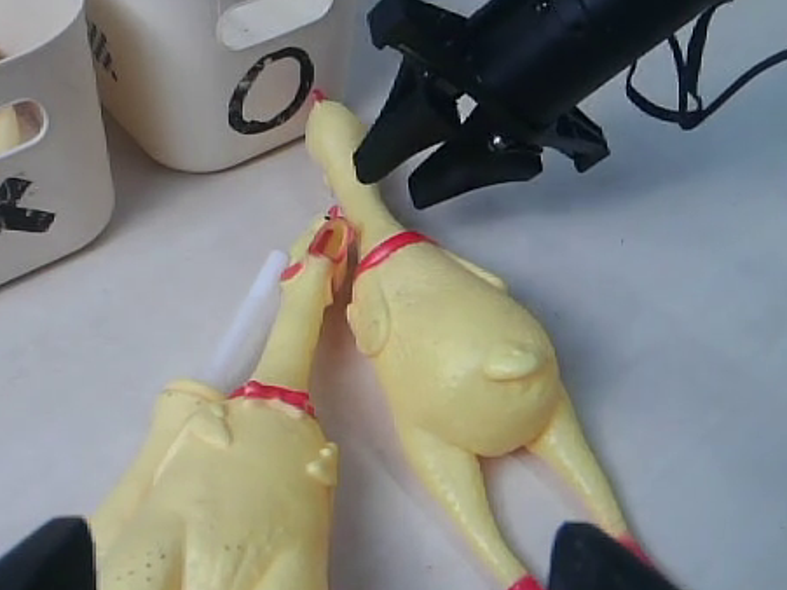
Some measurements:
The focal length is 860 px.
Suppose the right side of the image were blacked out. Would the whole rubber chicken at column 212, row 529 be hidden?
no
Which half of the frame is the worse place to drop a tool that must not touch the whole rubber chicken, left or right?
left
